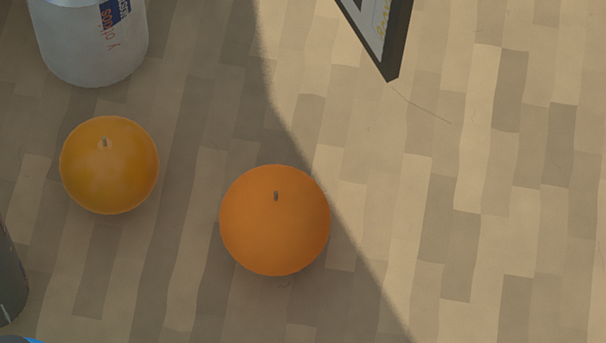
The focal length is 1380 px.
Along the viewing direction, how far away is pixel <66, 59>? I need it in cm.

89.8cm

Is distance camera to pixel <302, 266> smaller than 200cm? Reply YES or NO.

YES

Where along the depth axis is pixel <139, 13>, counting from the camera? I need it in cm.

89.2cm

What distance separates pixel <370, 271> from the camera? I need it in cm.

88.4cm

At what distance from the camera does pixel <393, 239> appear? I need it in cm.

89.4cm

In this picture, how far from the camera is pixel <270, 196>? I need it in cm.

83.3cm

